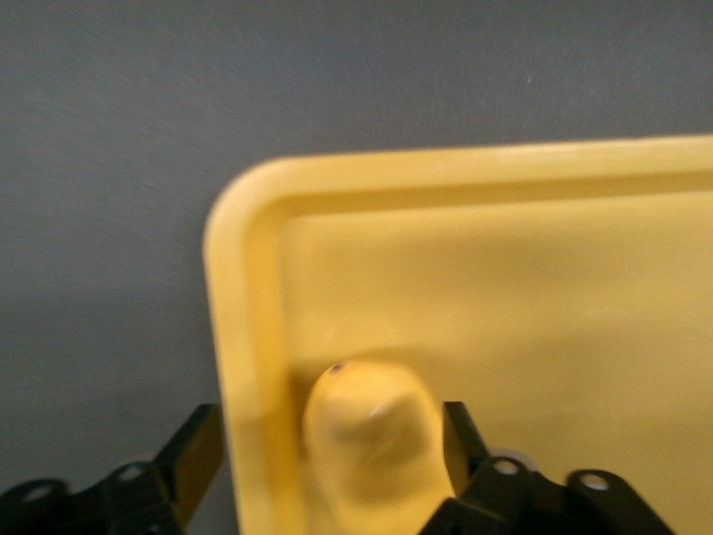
nearer the camera? the tan-yellow potato near (373, 434) or pixel (289, 415) -> The tan-yellow potato near (373, 434)
what is distance of pixel (565, 389) to the camera
Report lengths in centimeters. -> ~22.7 centimetres
For the log: distance between pixel (695, 184) and the tan-yellow potato near (373, 434) (centimeters)? -> ~19.1 centimetres
Camera-to-pixel (372, 282) range (centimeters)? -> ~20.9 centimetres
does pixel (484, 127) sit further than 27 centimetres away from the lens -> Nope
